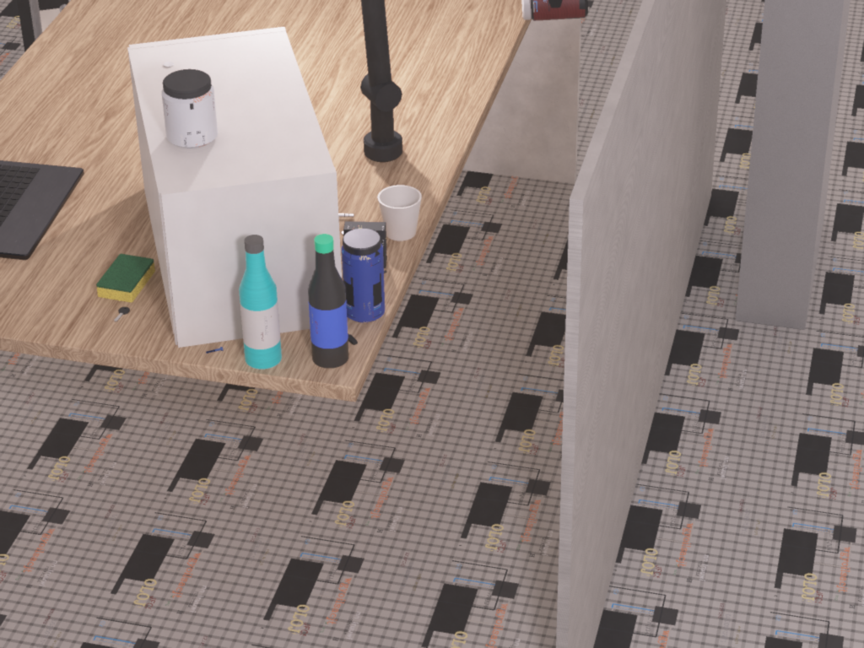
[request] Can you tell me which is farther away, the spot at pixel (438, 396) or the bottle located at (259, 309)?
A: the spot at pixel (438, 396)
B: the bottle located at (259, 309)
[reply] A
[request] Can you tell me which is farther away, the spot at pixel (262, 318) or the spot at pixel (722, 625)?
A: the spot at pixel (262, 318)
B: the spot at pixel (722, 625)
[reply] B
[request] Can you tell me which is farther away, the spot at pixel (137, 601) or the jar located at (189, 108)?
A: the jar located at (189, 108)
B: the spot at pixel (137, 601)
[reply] B
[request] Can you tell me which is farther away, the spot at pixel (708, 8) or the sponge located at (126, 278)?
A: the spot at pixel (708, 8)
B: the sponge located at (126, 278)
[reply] A
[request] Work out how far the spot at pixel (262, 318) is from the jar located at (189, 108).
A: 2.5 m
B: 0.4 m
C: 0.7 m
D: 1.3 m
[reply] B
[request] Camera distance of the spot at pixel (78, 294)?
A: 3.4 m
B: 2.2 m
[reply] A
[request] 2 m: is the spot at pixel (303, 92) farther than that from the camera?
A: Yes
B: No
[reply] A
